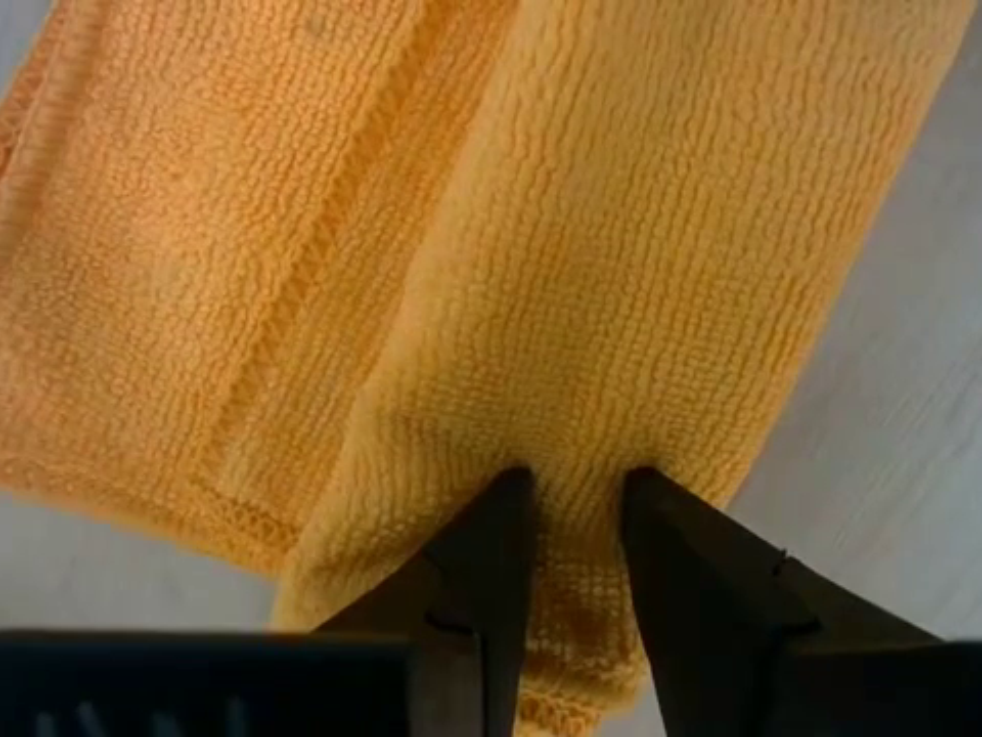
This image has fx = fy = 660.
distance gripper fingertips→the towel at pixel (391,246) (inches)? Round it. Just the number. 2
